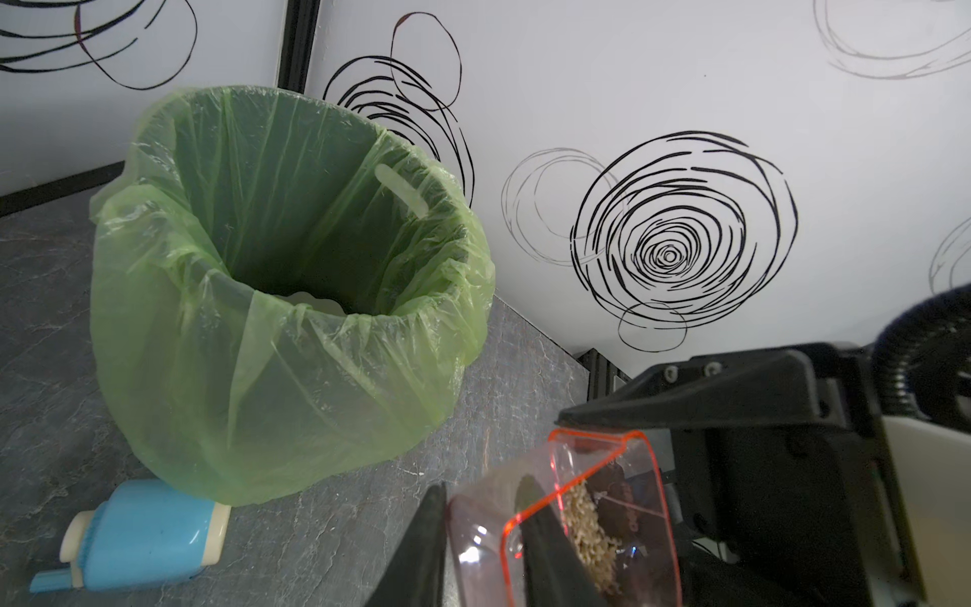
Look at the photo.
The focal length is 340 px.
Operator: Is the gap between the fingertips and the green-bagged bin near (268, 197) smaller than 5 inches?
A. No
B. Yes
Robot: A
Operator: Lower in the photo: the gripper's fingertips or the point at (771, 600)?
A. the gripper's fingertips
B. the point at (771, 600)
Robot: B
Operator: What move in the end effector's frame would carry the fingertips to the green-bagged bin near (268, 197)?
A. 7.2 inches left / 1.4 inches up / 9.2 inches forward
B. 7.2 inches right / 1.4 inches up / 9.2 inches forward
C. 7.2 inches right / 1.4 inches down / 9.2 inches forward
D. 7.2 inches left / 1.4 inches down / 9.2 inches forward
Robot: A
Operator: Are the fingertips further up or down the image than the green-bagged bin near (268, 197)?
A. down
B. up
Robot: A
